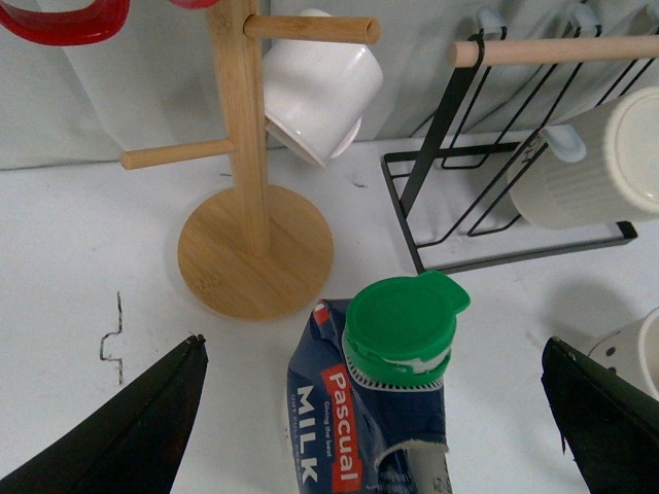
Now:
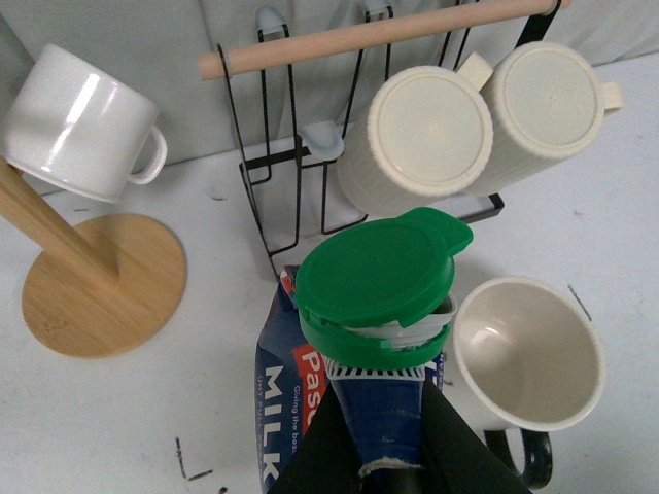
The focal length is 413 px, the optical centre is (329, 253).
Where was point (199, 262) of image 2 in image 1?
[342, 244]
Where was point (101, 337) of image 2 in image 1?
[254, 301]
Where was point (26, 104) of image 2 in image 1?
[285, 62]
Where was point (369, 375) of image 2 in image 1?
on the gripper
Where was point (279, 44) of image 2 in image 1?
[528, 44]
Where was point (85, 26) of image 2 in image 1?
out of view
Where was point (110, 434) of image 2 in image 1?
[258, 399]
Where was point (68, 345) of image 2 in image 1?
[222, 304]
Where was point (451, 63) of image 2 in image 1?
[621, 89]
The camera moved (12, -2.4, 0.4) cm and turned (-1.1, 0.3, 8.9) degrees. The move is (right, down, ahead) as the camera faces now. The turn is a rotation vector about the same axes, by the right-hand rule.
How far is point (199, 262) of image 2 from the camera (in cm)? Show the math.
Match in image 1: (342, 244)
Lens distortion: small
With the camera's turn undone = (342, 244) rotated by (1.1, -0.3, -8.9) degrees = (338, 234)
Shift in x = 338 − 199 = 139 px
Pixels from centre = 338 − 329 = 9 px
Depth = (focal length × move right − pixels from centre × move ahead) / shift = (413 × 12 − 9 × 0.4) / 139 = (4956 − 3.6) / 139 = 4952.4 / 139 = 35.6 cm
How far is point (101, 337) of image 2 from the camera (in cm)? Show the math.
Match in image 1: (254, 301)
Lens distortion: small
With the camera's turn undone = (254, 301) rotated by (1.1, -0.3, -8.9) degrees = (260, 304)
Shift in x = 260 − 101 = 159 px
Pixels from centre = 260 − 329 = -69 px
Depth = (focal length × move right − pixels from centre × move ahead) / shift = (413 × 12 − (-69) × 0.4) / 159 = (4956 − (-27.6)) / 159 = 4983.6 / 159 = 31.3 cm
